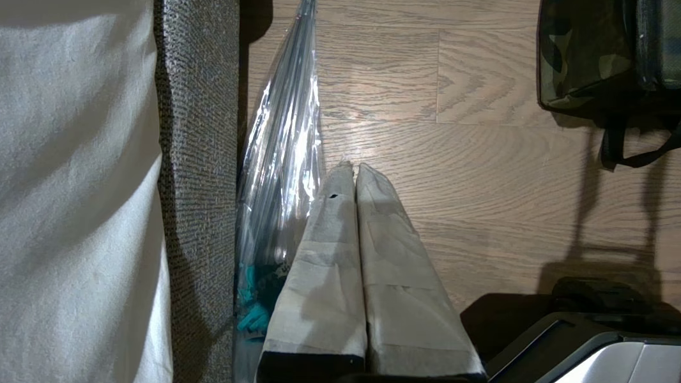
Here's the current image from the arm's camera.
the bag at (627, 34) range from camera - 17.1 inches
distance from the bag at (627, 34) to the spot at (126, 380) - 20.6 inches
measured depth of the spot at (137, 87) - 8.4 inches
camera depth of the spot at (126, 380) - 7.6 inches
